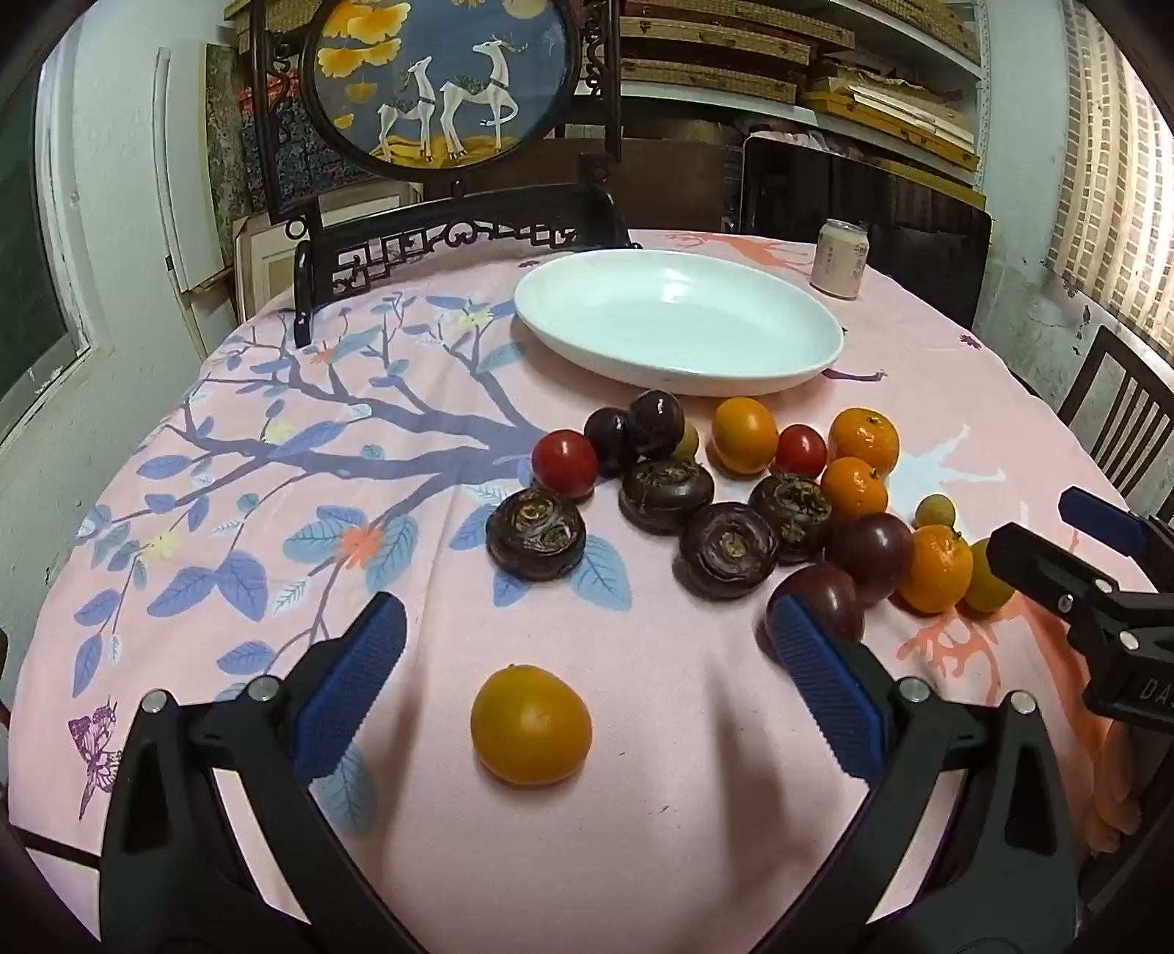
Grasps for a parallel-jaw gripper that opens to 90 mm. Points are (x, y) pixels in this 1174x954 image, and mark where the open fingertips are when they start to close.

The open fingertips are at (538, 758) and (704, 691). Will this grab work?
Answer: No

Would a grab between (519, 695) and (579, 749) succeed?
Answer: No

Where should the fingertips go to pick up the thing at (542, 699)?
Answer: [[449, 766], [616, 699]]

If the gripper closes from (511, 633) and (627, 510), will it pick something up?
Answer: No

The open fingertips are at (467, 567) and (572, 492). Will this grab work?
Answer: Yes

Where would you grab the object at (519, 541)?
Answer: [[464, 550], [608, 532]]

